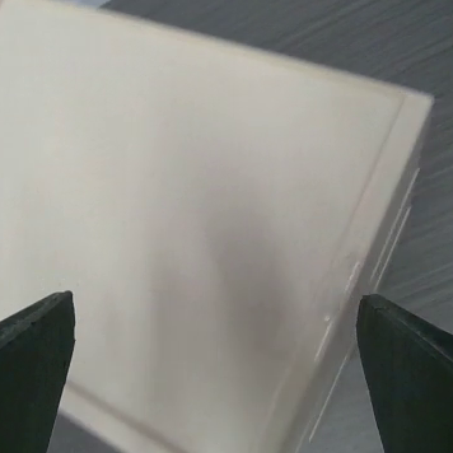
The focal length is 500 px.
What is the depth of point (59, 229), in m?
0.22
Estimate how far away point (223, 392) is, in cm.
18.7
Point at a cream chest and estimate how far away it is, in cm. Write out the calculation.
Location: (152, 215)
Edges: (60, 409), (230, 44)
Size in pixels = sqrt((230 - 60)**2 + (409 - 44)**2) = 403 px
Real size ~ 16.9 cm
Distance from the camera = focal length * real size / size in pixels = 500 * 16.9 / 403 = 21.0 cm
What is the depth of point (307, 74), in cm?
19.9
